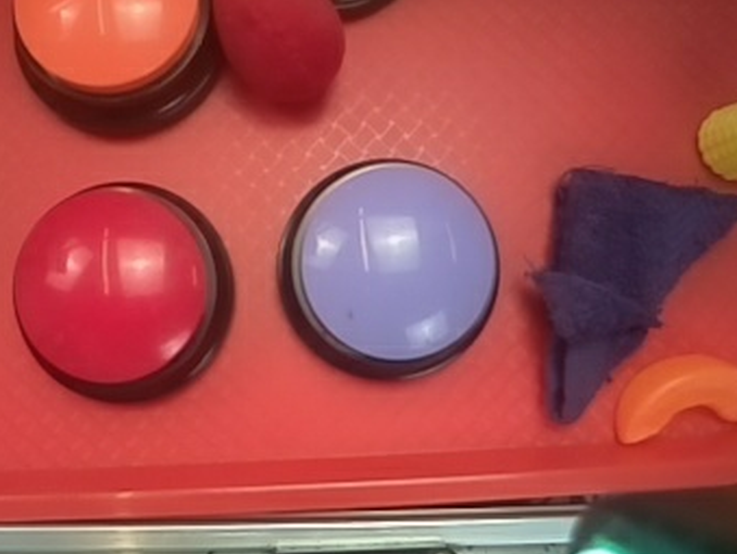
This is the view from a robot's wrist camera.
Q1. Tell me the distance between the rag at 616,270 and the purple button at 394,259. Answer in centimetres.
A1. 9.1 cm

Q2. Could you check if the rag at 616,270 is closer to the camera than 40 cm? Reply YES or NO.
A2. YES

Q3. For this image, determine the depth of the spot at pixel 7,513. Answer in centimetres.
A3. 25.5 cm

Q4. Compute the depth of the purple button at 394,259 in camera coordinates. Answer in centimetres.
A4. 27.0 cm

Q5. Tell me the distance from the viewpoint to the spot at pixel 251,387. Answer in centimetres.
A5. 28.4 cm

